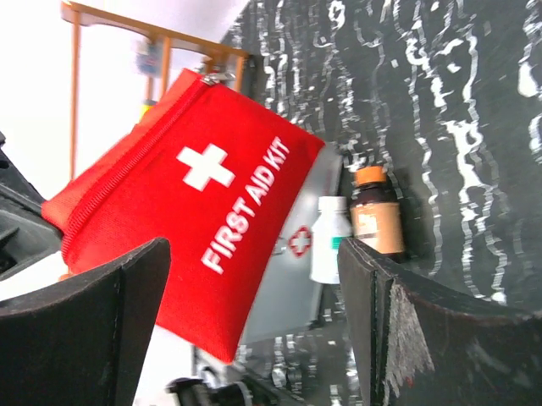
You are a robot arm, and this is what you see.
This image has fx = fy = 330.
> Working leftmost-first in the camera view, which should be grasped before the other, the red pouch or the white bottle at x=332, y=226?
the red pouch
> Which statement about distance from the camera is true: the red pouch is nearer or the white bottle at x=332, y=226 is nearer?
the red pouch is nearer
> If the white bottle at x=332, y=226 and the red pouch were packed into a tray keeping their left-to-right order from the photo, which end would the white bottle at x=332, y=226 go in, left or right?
right
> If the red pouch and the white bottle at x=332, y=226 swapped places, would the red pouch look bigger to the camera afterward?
no
